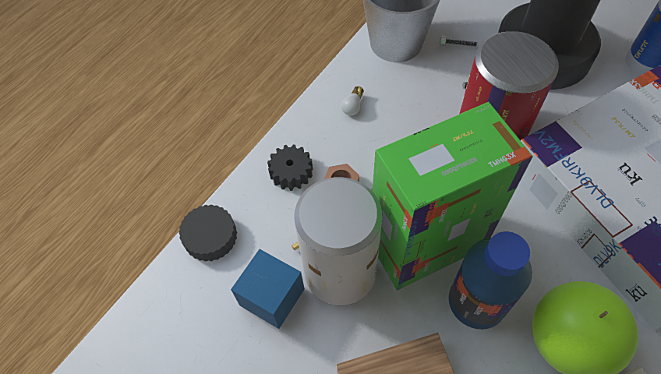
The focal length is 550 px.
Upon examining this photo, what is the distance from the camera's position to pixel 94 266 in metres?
1.412

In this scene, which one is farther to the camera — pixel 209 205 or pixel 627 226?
pixel 209 205

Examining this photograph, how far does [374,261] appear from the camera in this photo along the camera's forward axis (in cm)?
44.6

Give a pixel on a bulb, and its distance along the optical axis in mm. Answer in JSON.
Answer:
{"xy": [352, 101], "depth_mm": 589}

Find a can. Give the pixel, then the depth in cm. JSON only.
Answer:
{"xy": [339, 239], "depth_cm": 39.6}

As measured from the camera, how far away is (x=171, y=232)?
1.454 metres

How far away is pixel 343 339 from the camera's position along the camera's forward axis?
48.2 centimetres

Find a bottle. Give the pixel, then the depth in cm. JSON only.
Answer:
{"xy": [491, 280], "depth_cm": 40.9}

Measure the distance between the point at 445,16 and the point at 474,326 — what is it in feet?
1.273

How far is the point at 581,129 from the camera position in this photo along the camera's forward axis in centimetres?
52.6

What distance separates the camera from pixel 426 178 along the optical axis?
0.378 m

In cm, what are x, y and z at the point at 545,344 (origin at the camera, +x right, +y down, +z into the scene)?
(16.9, 12.4, 43.1)

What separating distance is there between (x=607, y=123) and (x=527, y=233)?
13.2 centimetres

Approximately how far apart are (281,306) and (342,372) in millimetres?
73

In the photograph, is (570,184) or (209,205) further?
(209,205)

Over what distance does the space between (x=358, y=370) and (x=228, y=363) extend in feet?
0.382

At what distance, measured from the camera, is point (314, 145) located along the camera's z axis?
587mm

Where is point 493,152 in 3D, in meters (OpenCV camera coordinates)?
(0.115, -0.024, 0.387)

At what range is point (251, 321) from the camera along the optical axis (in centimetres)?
49.2

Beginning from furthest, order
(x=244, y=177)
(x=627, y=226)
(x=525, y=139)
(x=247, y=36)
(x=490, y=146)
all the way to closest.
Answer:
(x=247, y=36), (x=244, y=177), (x=525, y=139), (x=627, y=226), (x=490, y=146)

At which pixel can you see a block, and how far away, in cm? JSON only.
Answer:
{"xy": [268, 288], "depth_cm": 46.2}
